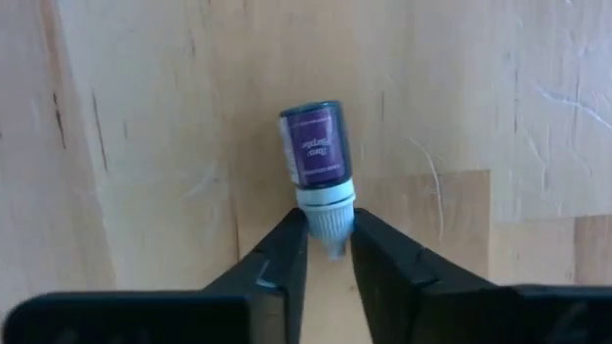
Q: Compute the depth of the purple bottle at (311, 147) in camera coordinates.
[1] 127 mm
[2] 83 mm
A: [2] 83 mm
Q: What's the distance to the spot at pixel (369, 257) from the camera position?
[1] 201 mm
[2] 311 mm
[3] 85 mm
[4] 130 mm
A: [3] 85 mm
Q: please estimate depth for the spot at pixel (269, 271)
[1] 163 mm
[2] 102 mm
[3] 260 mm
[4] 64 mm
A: [4] 64 mm
